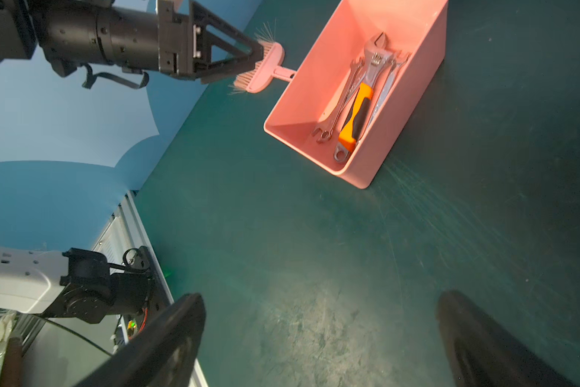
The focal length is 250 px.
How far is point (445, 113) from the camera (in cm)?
32.1
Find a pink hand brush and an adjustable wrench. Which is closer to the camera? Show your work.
Pink hand brush: at (262, 73), depth ≈ 55.2 cm
Adjustable wrench: at (357, 116), depth ≈ 36.1 cm
Depths: 36.1 < 55.2
Answer: adjustable wrench
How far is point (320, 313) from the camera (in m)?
0.307
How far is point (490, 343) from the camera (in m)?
0.070
